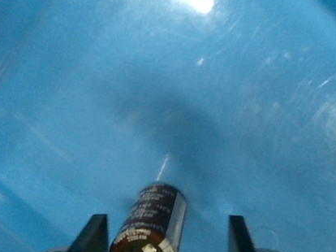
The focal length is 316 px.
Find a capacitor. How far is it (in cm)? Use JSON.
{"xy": [153, 234], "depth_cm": 13.6}
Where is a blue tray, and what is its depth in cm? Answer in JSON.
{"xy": [290, 86], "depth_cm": 15.7}
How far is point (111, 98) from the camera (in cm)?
16.7
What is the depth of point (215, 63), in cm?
15.7
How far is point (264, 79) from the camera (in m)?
0.157
